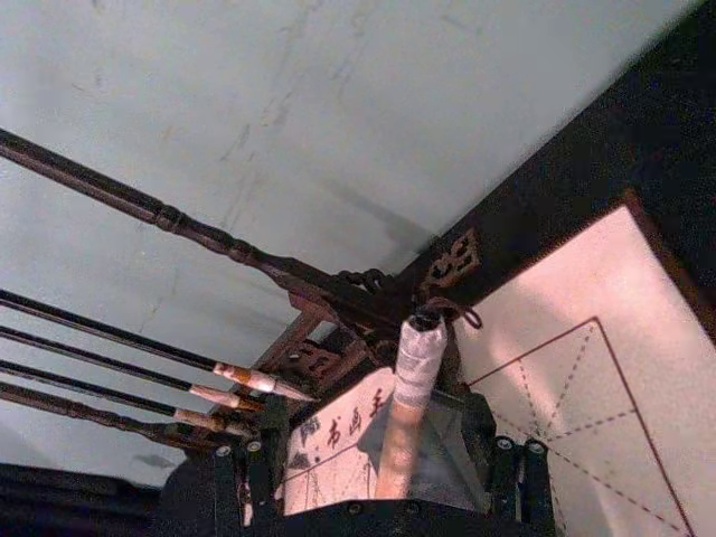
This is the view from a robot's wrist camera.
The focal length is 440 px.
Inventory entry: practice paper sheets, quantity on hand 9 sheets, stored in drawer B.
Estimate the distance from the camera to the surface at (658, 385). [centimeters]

19.0cm

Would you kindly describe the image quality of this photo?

Somewhat grainy and dim in places.

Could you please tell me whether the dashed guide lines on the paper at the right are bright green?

No, they are dark, not green.

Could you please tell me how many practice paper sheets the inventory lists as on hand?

9 sheets.

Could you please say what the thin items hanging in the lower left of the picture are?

Calligraphy brushes.

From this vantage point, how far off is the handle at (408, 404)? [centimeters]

15.4cm

